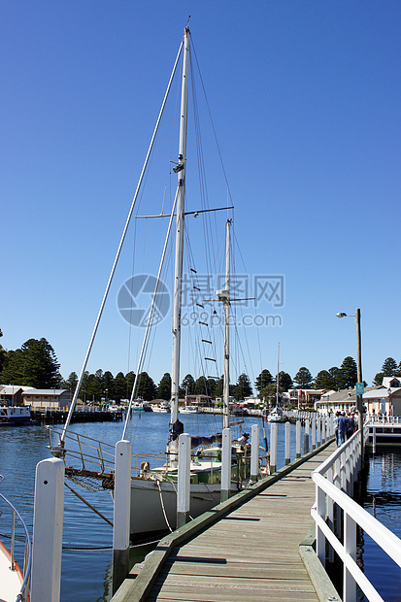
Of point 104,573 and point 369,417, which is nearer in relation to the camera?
point 104,573

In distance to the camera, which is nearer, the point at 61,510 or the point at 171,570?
the point at 61,510

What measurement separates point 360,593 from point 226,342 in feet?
67.9

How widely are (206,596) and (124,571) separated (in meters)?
1.32

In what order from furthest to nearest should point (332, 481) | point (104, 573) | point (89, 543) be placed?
1. point (89, 543)
2. point (104, 573)
3. point (332, 481)

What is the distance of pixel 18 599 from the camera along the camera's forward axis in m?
4.55

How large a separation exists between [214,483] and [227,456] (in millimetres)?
5200

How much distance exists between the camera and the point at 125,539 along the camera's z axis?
6.89 metres

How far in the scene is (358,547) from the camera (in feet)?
51.9

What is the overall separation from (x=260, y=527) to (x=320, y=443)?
88.9 feet

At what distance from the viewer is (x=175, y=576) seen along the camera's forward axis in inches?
270

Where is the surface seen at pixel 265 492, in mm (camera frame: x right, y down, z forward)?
(1782, 5254, 14320)

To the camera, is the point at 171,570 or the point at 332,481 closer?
the point at 171,570

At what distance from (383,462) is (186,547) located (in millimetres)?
34163

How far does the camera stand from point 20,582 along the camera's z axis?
777 cm

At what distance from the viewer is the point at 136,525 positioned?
15.2 metres

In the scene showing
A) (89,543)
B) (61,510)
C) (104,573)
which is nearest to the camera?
(61,510)

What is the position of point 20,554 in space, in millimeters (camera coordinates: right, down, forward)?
(-5273, 7454, 15344)

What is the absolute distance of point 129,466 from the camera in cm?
697

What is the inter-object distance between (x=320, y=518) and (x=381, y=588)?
6.21 meters

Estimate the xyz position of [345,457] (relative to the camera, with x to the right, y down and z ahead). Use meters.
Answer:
(3.98, 4.32, 14.38)

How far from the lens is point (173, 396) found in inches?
739

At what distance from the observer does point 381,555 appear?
583 inches
